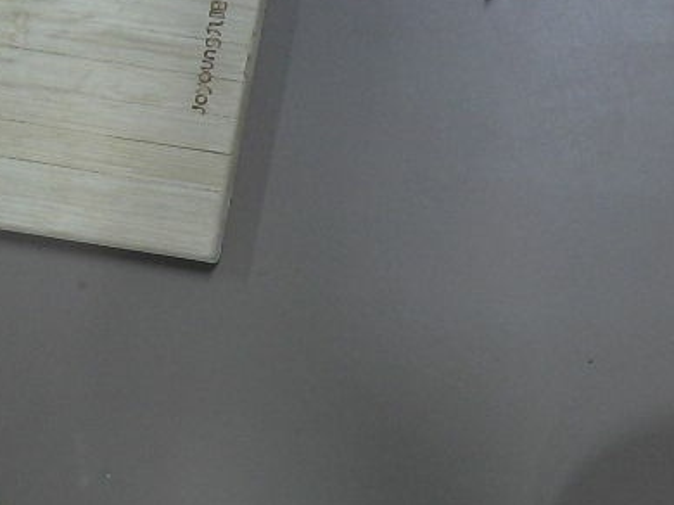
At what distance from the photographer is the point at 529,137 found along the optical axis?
477 millimetres

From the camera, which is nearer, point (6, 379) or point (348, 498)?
point (348, 498)

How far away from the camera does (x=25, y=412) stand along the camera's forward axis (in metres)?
0.49

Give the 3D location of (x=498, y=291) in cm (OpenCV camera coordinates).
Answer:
(9.6, 2.3, 46.7)

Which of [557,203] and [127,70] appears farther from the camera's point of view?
[127,70]

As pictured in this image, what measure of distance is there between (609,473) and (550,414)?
47mm

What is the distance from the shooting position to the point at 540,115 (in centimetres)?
47.7

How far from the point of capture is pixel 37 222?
1.621ft

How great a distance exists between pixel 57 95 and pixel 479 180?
10.22 inches

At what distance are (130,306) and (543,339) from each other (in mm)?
249

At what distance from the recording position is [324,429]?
470 millimetres

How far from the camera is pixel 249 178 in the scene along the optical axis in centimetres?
49.6

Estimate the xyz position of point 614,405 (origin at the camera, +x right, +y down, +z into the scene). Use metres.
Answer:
(0.161, 0.089, 0.449)

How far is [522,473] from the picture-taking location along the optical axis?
17.74 inches

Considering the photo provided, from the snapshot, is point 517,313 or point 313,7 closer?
point 517,313

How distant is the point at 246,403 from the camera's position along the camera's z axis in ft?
1.57

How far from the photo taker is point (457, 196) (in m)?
0.48

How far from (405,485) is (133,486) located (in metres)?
0.16

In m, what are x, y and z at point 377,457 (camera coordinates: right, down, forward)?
(0.024, 0.120, 0.463)

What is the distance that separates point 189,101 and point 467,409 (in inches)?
9.71

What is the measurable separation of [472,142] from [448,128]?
0.056 feet
